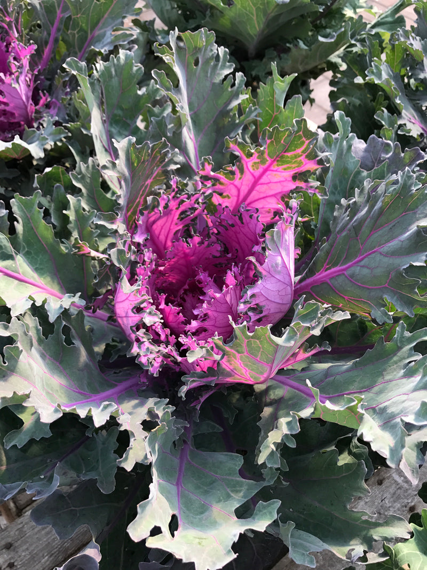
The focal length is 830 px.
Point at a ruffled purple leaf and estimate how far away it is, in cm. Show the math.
Location: (267, 348)
Edges: (188, 385), (346, 313)
Apparent span = √((346 − 188)² + (385 − 313)²) = 174 px
True span ≈ 11.2 cm
Depth = focal length × true span ÷ apparent span = 830 × 11.2 ÷ 174 = 53.4 cm
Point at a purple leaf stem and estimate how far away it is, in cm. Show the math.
Location: (108, 392)
Edges: (62, 407), (141, 381)
Apparent span = √((141 − 62)² + (407 − 381)²) = 83 px
True span ≈ 5.9 cm
Depth = focal length × true span ÷ apparent span = 830 × 5.9 ÷ 83 = 59.0 cm
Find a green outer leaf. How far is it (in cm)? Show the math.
Location: (329, 505)
Edges: (283, 473), (406, 536)
Apparent span = √((406 − 283)² + (536 − 473)²) = 138 px
True span ≈ 9.5 cm
Depth = focal length × true span ÷ apparent span = 830 × 9.5 ÷ 138 = 57.1 cm
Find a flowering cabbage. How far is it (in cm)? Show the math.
Location: (199, 278)
Edges: (123, 327), (293, 219)
Apparent span = √((293 − 123)² + (327 − 219)²) = 201 px
True span ≈ 14.9 cm
Depth = focal length × true span ÷ apparent span = 830 × 14.9 ÷ 201 = 61.5 cm
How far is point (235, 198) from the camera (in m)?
0.644
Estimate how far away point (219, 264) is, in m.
0.660
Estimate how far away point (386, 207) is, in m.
0.577
